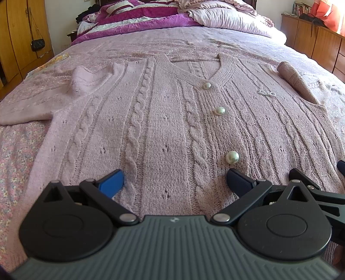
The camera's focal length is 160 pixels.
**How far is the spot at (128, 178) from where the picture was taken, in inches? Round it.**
5 inches.

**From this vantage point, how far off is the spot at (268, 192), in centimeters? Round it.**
8 centimeters.

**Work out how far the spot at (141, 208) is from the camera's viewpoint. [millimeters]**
119 millimeters.

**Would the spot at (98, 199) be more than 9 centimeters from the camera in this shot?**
No.

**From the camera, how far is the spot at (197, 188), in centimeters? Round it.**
13 centimeters.

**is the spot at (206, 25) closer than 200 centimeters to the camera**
Yes.

